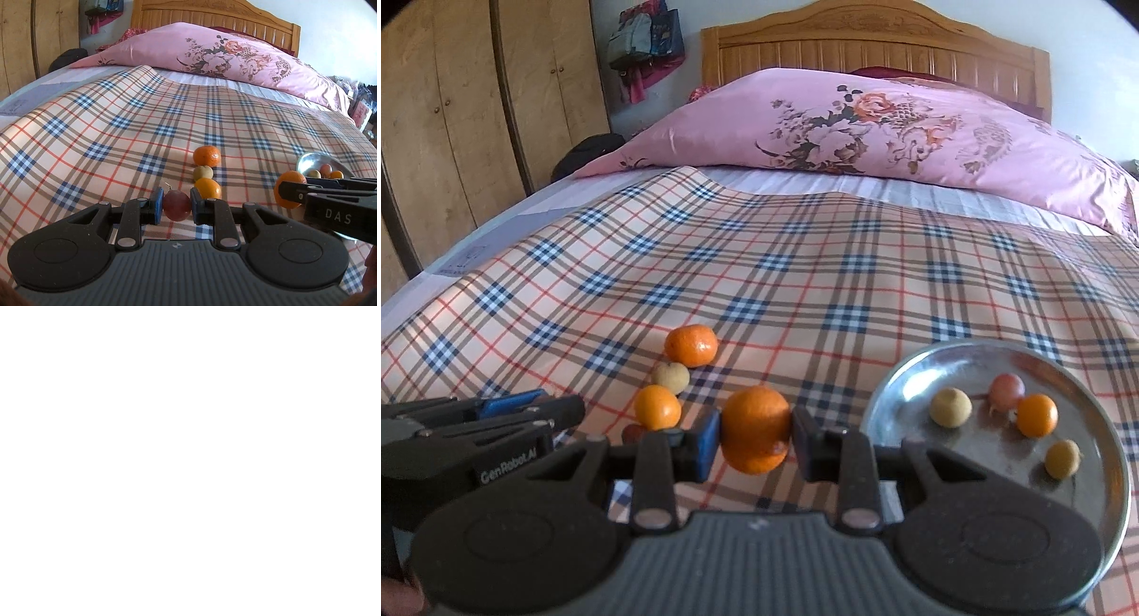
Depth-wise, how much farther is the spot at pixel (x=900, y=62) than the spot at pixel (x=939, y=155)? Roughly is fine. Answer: 71 cm
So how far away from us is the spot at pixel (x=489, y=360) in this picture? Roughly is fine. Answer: 30 cm
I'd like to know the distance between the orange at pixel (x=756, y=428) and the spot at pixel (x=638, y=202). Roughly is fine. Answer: 51 cm
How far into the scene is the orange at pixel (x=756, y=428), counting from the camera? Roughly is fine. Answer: 13 cm
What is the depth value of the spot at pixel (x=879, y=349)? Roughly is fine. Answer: 29 cm
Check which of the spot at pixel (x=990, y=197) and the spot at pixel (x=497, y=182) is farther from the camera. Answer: the spot at pixel (x=497, y=182)
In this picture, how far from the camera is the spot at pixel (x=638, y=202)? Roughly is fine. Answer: 53 cm
